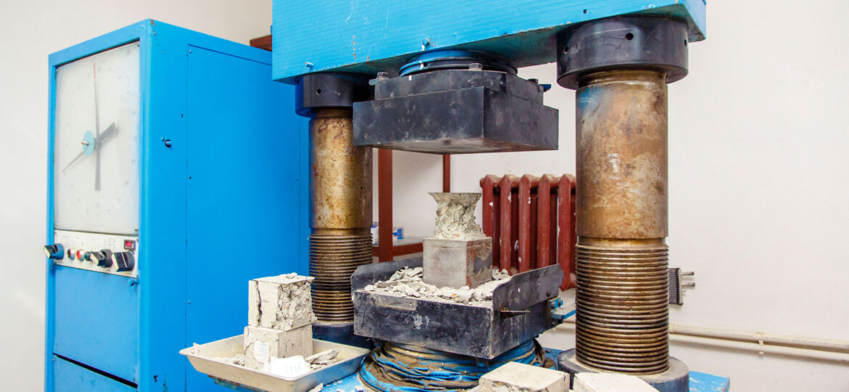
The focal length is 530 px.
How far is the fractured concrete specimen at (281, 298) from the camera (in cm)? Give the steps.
Endpoints: (248, 302), (312, 302)
True size ≈ 17.2 cm
Size in the image = 312 - 248 = 64 px
Distance = focal length · true size / size in the image = 530 · 17.2 / 64 = 142.4 cm
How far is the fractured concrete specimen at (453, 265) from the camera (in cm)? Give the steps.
Endpoints: (422, 262), (492, 262)
True size ≈ 18.6 cm
Size in the image = 492 - 422 = 70 px
Distance = focal length · true size / size in the image = 530 · 18.6 / 70 = 140.8 cm
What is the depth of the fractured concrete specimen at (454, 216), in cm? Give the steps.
Endpoints: (432, 236), (486, 236)
True size ≈ 14.4 cm
Size in the image = 486 - 432 = 54 px
Distance = focal length · true size / size in the image = 530 · 14.4 / 54 = 141.3 cm
